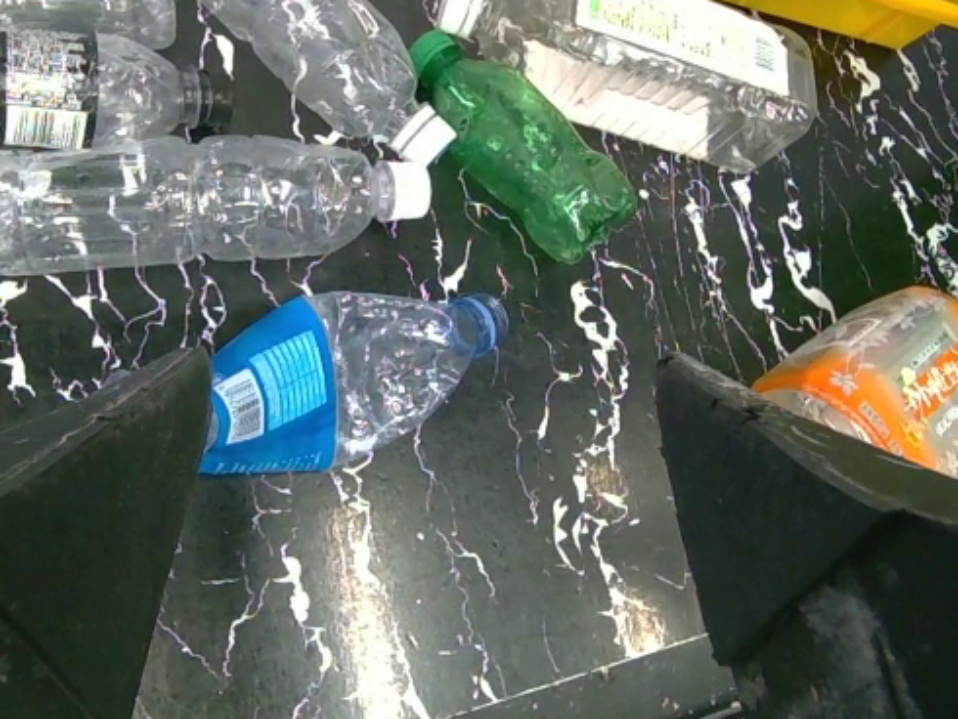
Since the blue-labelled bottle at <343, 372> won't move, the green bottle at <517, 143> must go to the left in the image to meet it.
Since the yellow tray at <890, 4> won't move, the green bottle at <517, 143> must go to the right in the image to meet it.
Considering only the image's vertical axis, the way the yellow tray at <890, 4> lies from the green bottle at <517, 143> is up.
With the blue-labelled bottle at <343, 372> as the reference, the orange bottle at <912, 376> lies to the right in the picture.
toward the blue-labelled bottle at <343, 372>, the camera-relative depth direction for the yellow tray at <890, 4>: closer
